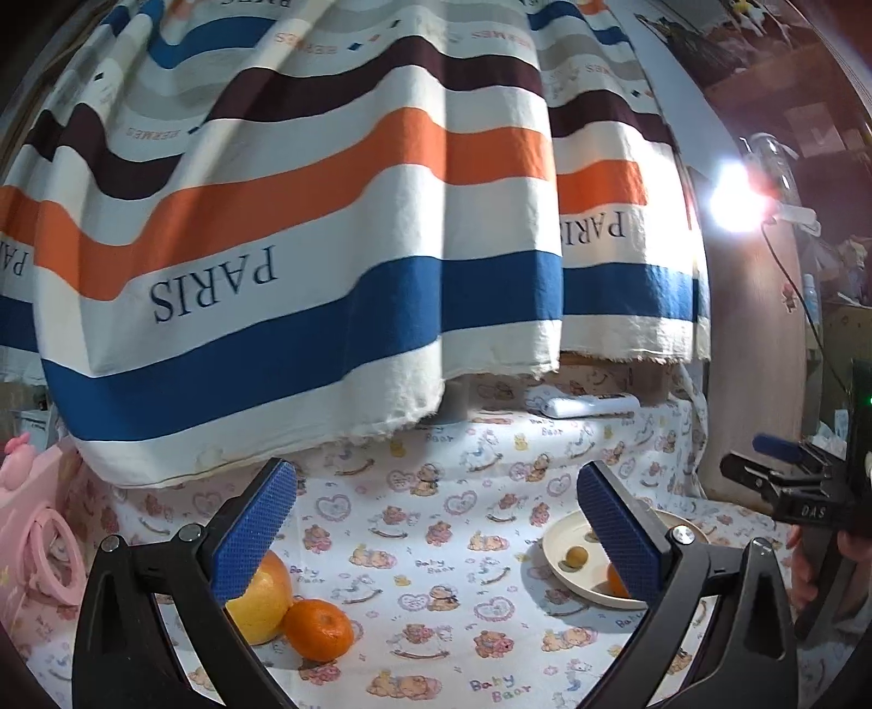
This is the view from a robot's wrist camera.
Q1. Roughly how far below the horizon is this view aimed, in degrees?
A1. 2

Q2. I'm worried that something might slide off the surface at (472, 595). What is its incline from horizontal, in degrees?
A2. 0

